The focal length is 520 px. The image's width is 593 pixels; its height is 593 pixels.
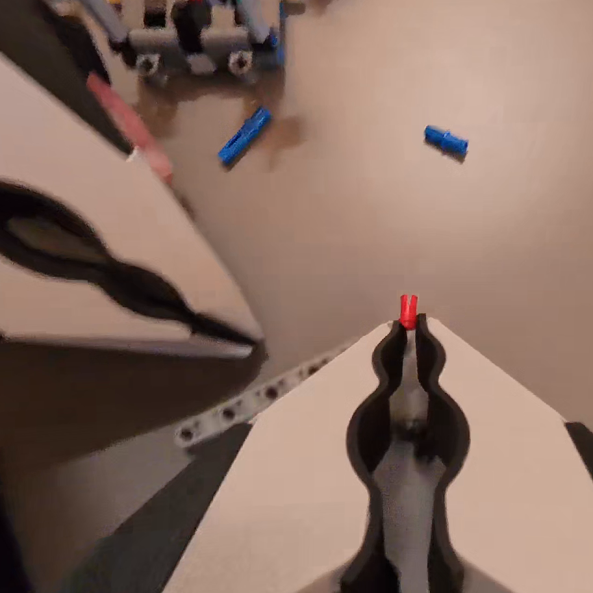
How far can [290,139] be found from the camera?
0.204 metres

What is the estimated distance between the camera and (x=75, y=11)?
0.771 feet

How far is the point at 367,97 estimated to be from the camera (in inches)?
7.82

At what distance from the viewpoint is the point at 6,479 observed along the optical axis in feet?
0.680

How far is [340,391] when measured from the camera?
10.1 centimetres

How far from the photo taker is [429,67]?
0.195 m

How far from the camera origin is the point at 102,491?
0.642 ft

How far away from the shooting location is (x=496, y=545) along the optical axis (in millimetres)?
63
